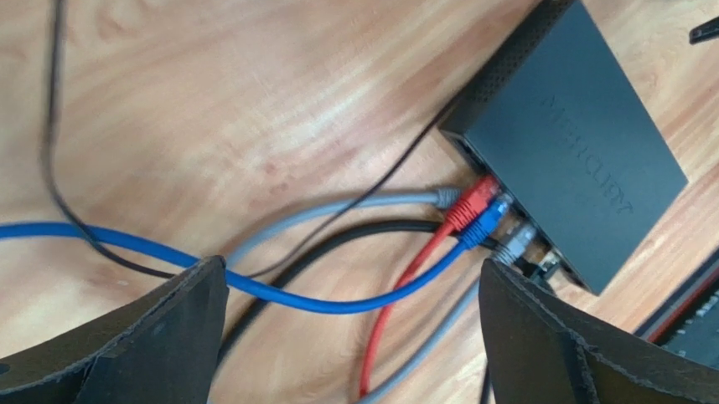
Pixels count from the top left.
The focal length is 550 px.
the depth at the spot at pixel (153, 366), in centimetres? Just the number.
9.6
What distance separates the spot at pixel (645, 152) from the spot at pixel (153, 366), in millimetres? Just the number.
328
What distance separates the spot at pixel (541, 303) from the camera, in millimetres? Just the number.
109
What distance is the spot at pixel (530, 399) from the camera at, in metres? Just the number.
0.106
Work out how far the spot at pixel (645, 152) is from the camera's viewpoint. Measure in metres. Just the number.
0.337
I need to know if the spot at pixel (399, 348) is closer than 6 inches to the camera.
No
